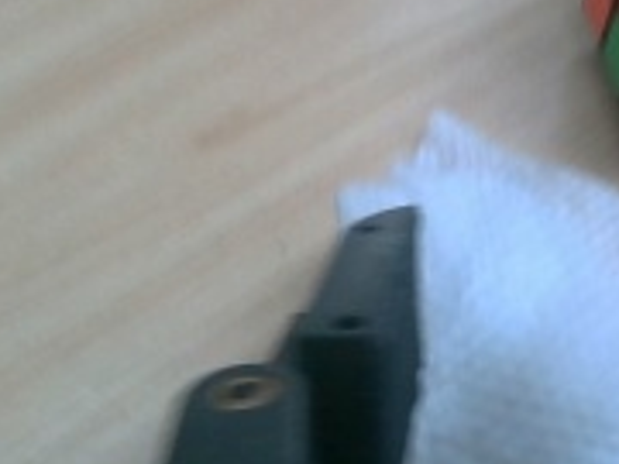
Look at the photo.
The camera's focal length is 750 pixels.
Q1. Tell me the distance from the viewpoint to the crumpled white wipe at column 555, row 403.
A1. ~14.7 cm

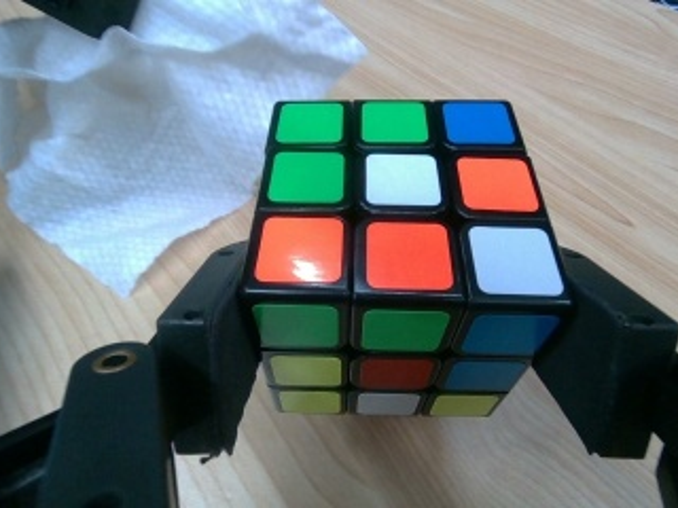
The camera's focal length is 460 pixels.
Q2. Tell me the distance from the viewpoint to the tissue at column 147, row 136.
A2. ~19.1 cm

